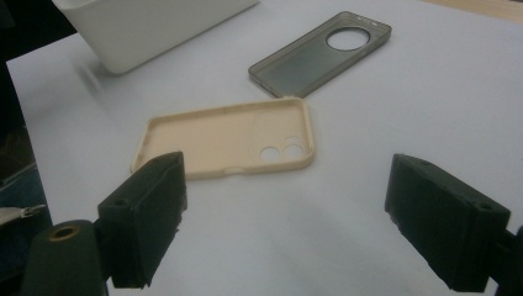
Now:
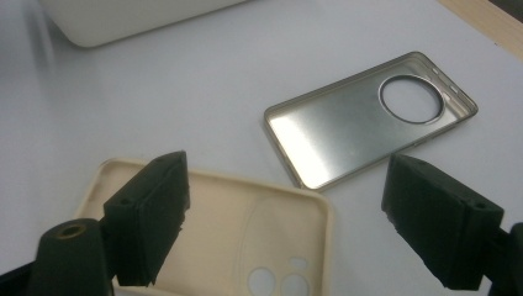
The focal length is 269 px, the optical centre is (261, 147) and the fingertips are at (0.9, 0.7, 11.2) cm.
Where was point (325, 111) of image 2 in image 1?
[290, 60]
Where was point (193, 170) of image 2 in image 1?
[208, 110]
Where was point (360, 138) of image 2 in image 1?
[317, 66]
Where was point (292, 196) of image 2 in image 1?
[279, 107]
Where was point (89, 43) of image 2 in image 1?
[124, 69]
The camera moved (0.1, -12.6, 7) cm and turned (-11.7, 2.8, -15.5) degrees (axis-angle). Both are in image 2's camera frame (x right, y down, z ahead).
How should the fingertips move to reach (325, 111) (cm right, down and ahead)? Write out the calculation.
Same point in image 1: (290, 60)
Lens distortion: small
With the camera's turn undone = (290, 60) rotated by (11.7, -2.8, 15.5) degrees = (311, 6)
Parallax in y = 6 − 111 = -105 px
Pixels from centre = 6 − 147 = -141 px
Depth = (focal length × move down − pixels from centre × move ahead) / parallax = (269 × (-12.6) − (-141) × 7) / (-105) = (-3389.4 − (-987)) / (-105) = -2402.4 / (-105) = 22.9 cm
Right of the camera = (x − centre x) × depth / focal length = (325 − 261) × 22.9 / 269 = 5.4 cm
Down from the camera = (y − centre y) × depth / focal length = (111 − 147) × 22.9 / 269 = -3.1 cm
Offset = (right, down, depth) − fingertips = (5.4, -3.1, 22.9) − (0.9, 0.7, 11.2) = (4.5, -3.8, 11.7) cm
Between the fingers? no
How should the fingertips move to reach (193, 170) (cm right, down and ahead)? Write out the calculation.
Same point in image 1: (208, 110)
Lens distortion: small
With the camera's turn undone = (208, 110) rotated by (11.7, -2.8, 15.5) degrees = (211, 36)
Parallax in y = 36 − 170 = -134 px
Pixels from centre = 36 − 147 = -111 px
Depth = (focal length × move down − pixels from centre × move ahead) / parallax = (269 × (-12.6) − (-111) × 7) / (-134) = (-3389.4 − (-777)) / (-134) = -2612.4 / (-134) = 19.5 cm
Right of the camera = (x − centre x) × depth / focal length = (193 − 261) × 19.5 / 269 = -4.9 cm
Down from the camera = (y − centre y) × depth / focal length = (170 − 147) × 19.5 / 269 = 1.7 cm
Offset = (right, down, depth) − fingertips = (-4.9, 1.7, 19.5) − (0.9, 0.7, 11.2) = (-5.8, 1.0, 8.3) cm
Between the fingers? no
